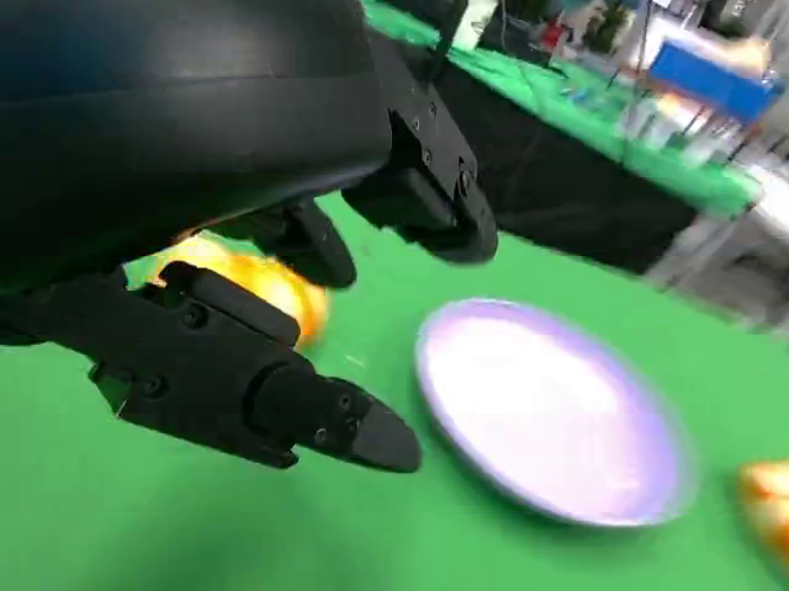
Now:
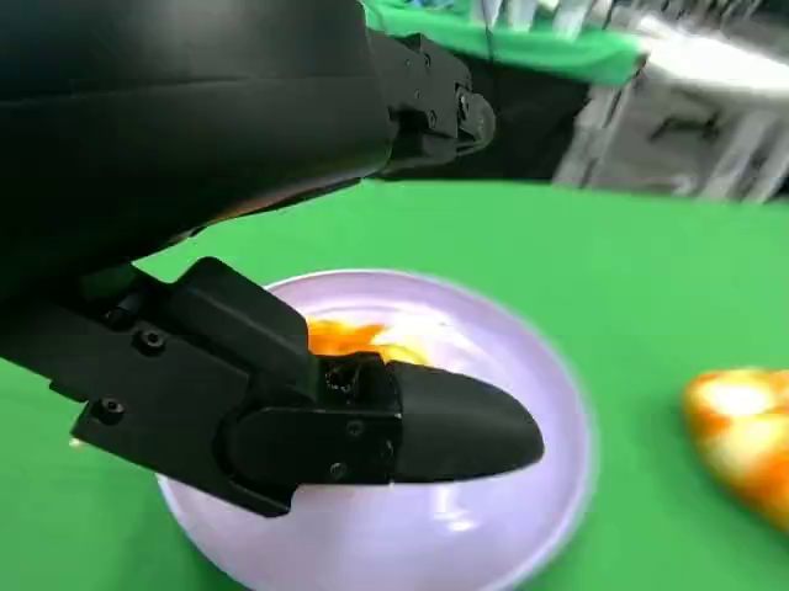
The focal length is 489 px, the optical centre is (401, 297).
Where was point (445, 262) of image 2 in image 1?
[572, 321]
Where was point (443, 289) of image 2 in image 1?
[580, 340]
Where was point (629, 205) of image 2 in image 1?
[713, 323]
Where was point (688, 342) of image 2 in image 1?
[745, 441]
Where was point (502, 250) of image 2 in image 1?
[613, 326]
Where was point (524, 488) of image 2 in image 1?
[623, 487]
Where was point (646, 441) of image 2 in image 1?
[704, 494]
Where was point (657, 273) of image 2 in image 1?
[728, 384]
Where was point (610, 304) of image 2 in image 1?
[690, 393]
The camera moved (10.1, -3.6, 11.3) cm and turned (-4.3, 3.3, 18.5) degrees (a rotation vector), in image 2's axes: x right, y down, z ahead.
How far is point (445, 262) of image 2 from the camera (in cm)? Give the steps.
Same point in image 1: (572, 321)
Lens distortion: small
With the camera's turn undone = (572, 321) rotated by (4.3, -3.3, -18.5) degrees = (535, 235)
Parallax in x = 535 - 445 = 90 px
Pixels from centre = 535 - 401 = 134 px
Depth = (focal length * move right - pixels from centre * move ahead) / parallax = (489 * 10.1 - 134 * 11.3) / 90 = (4938.9 - 1514.2) / 90 = 3424.7 / 90 = 38.1 cm
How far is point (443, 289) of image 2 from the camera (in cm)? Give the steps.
Same point in image 1: (580, 340)
Lens distortion: small
With the camera's turn undone = (580, 340) rotated by (4.3, -3.3, -18.5) degrees = (548, 250)
Parallax in x = 548 - 443 = 105 px
Pixels from centre = 548 - 401 = 147 px
Depth = (focal length * move right - pixels from centre * move ahead) / parallax = (489 * 10.1 - 147 * 11.3) / 105 = (4938.9 - 1661.1) / 105 = 3277.8 / 105 = 31.2 cm
